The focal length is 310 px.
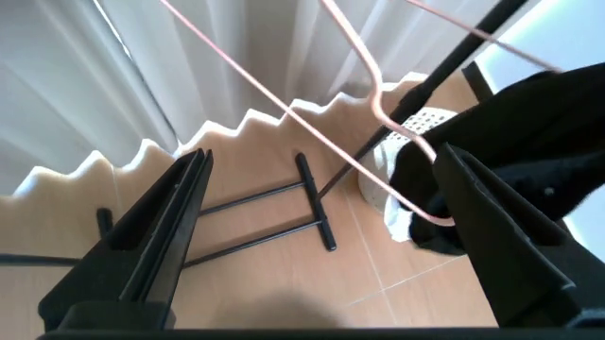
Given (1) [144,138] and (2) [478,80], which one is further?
(2) [478,80]

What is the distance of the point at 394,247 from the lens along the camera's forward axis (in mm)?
1246

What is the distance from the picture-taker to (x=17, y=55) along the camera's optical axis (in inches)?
24.05

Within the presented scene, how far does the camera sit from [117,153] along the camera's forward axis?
105.7 centimetres

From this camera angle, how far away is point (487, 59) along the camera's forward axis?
1.432 metres

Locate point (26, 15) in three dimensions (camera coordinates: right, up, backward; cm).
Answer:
(-49.8, 27.9, -56.7)

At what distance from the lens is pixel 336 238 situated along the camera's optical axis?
1222 mm

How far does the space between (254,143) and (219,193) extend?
9.94 inches

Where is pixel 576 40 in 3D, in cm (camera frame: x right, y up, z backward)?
(97.8, 45.5, -109.5)

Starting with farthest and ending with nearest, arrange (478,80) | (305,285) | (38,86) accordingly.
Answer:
(478,80) → (305,285) → (38,86)

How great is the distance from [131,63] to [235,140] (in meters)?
0.612

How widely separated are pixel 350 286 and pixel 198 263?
567mm

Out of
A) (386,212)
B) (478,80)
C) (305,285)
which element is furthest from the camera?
(478,80)

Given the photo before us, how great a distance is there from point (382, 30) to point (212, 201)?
85.4cm

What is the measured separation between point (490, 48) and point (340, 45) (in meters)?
0.862

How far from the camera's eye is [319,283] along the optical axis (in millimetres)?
1158

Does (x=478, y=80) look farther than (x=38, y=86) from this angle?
Yes

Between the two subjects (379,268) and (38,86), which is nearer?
(38,86)

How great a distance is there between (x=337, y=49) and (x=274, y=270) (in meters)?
0.807

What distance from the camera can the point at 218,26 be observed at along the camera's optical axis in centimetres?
72.6

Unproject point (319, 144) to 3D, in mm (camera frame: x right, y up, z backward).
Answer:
(83, 103, -1337)

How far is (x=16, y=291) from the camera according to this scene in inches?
39.60

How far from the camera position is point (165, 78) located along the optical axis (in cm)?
81.5
